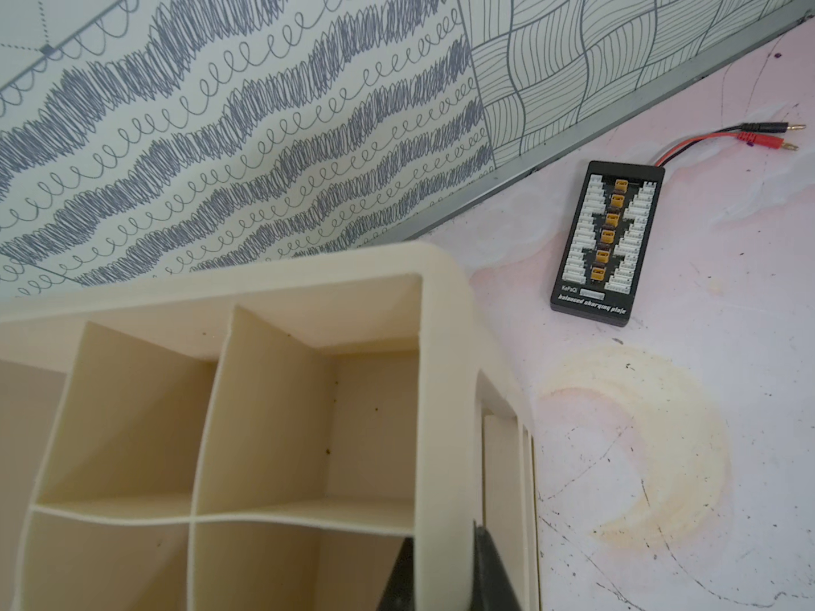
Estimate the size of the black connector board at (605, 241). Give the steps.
Actual size ≈ 14.4 cm
Opposite edges: (587, 317), (625, 164)
Size in the image = sqrt((625 - 587)^2 + (317 - 164)^2) = 158 px
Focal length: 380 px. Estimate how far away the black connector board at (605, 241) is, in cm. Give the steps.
Distance = focal length * actual size / size in the image = 380 * 14.4 / 158 = 34.6 cm
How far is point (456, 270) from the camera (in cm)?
8.3
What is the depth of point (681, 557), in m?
0.283
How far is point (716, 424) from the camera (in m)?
0.300
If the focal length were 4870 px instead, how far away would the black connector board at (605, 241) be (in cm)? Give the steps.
Distance = focal length * actual size / size in the image = 4870 * 14.4 / 158 = 443.8 cm
